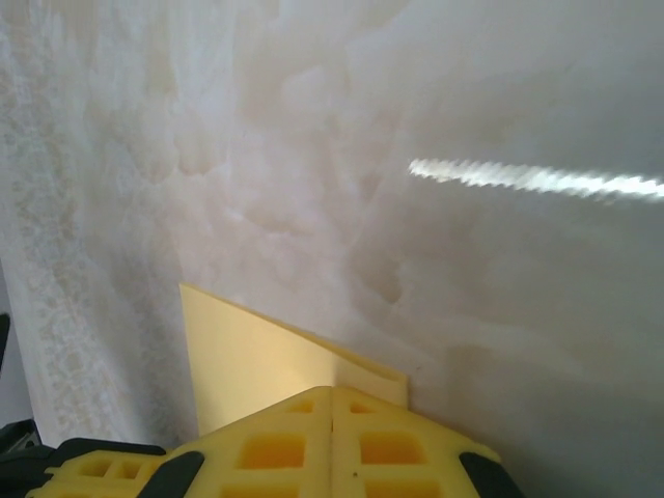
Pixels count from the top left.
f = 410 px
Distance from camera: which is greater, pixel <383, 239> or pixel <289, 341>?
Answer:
Pixel <289, 341>, by depth.
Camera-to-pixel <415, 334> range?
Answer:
Approximately 7.7 cm.
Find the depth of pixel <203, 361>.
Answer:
About 14.1 cm.
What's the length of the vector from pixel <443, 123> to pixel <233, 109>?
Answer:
roughly 6.0 cm
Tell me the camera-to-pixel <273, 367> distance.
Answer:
Pixel <273, 367> sits about 11.2 cm away.
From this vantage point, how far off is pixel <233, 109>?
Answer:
It's 10.4 cm away.
